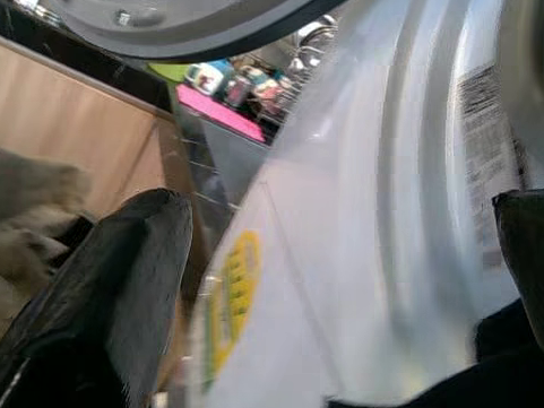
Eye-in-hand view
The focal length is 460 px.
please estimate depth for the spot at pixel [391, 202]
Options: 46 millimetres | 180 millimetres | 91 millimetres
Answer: 180 millimetres
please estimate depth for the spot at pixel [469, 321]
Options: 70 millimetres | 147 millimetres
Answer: 147 millimetres
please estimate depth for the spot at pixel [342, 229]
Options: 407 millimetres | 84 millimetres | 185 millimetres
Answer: 185 millimetres
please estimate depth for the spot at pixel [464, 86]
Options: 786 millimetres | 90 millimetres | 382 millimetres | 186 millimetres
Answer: 186 millimetres
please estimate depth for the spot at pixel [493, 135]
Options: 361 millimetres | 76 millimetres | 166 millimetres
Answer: 166 millimetres
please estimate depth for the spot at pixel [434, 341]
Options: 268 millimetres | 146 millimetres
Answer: 146 millimetres
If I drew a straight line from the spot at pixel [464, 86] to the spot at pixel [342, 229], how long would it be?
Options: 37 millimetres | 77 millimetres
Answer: 77 millimetres
